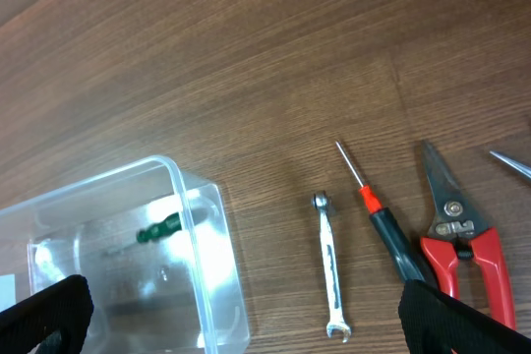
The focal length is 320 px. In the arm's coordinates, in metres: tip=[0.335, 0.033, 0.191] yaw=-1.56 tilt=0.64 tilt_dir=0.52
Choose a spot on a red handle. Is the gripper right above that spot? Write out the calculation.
Red handle: pixel (489, 260)
Going straight down, the gripper lands at: (320, 243)
Gap right in the picture ≈ 0.120 m
Gap up in the picture ≈ -0.008 m
Picture right, in the arm's axes = (cos(yaw), sin(yaw)) = (cos(-1.56), sin(-1.56)) = (0.011, -1.000)
Picture up, in the arm's axes = (-sin(yaw), cos(yaw)) = (1.000, 0.011)
Move = gap right × picture right + gap up × picture up = 0.120 × (0.011, -1.000) + (-0.008) × (1.000, 0.011) = (-0.007, -0.120) m
New position = tip + move = (0.335, 0.033) + (-0.007, -0.120) = (0.328, -0.087) m
Distance to move = √((-0.007)² + (-0.120)²) = 0.120 m
Lined up (within 0.02 m)? 0.120 ≥ 0.02, so no
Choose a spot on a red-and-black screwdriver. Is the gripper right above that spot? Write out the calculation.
Red-and-black screwdriver: pixel (412, 269)
Going straight down, the gripper lands at: (320, 243)
Gap right in the picture ≈ 0.069 m
Gap up in the picture ≈ -0.018 m
Picture right, in the arm's axes = (cos(yaw), sin(yaw)) = (cos(-1.56), sin(-1.56)) = (0.011, -1.000)
Picture up, in the arm's axes = (-sin(yaw), cos(yaw)) = (1.000, 0.011)
Move = gap right × picture right + gap up × picture up = 0.069 × (0.011, -1.000) + (-0.018) × (1.000, 0.011) = (-0.017, -0.069) m
New position = tip + move = (0.335, 0.033) + (-0.017, -0.069) = (0.318, -0.036) m
Distance to move = √((-0.017)² + (-0.069)²) = 0.071 m
Lined up (within 0.02 m)? 0.071 ≥ 0.02, so no
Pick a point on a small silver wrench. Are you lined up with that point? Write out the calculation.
Small silver wrench: pixel (336, 324)
Going straight down, the gripper lands at: (320, 243)
Gap right in the picture ≈ 0.010 m
Gap up in the picture ≈ -0.069 m
Picture right, in the arm's axes = (cos(yaw), sin(yaw)) = (cos(-1.56), sin(-1.56)) = (0.011, -1.000)
Picture up, in the arm's axes = (-sin(yaw), cos(yaw)) = (1.000, 0.011)
Move = gap right × picture right + gap up × picture up = 0.010 × (0.011, -1.000) + (-0.069) × (1.000, 0.011) = (-0.069, -0.011) m
New position = tip + move = (0.335, 0.033) + (-0.069, -0.011) = (0.266, 0.022) m
Distance to move = √((-0.069)² + (-0.011)²) = 0.070 m
Lined up (within 0.02 m)? 0.070 ≥ 0.02, so no
